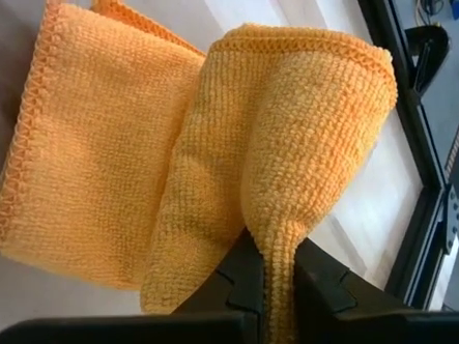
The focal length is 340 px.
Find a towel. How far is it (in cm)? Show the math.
Location: (180, 146)
Edge pixels: (23, 99), (329, 210)
Size in the image = √((329 - 23)² + (210 - 99)²) = 326 px
Actual size ≈ 10.2 cm
Depth = focal length · actual size / size in the image = 340 · 10.2 / 326 = 10.6 cm
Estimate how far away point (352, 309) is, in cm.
6.0
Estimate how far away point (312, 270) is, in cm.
7.5
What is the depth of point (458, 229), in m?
0.43
